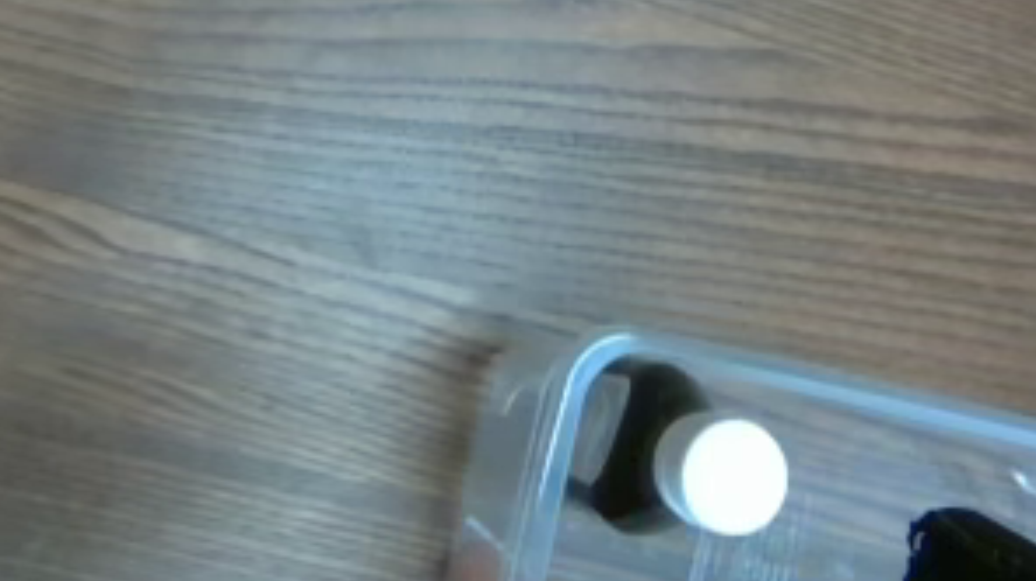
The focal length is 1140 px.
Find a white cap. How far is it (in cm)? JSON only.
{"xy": [719, 460], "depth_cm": 29.7}
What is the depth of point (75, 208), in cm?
38.5
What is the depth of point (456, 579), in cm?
39.2
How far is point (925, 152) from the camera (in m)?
0.45
